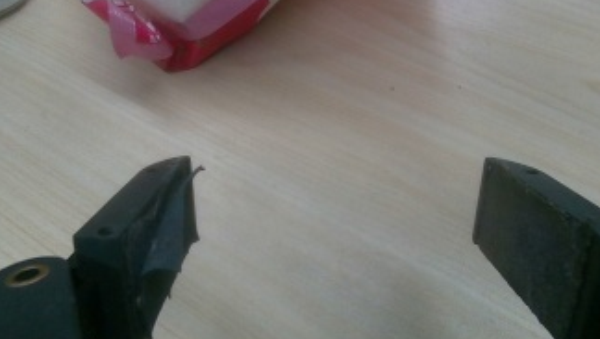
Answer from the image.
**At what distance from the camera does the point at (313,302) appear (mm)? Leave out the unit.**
126

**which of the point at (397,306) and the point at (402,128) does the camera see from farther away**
point at (402,128)

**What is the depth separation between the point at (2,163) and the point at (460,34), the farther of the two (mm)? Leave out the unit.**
36

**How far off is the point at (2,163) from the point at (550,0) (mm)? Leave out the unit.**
261

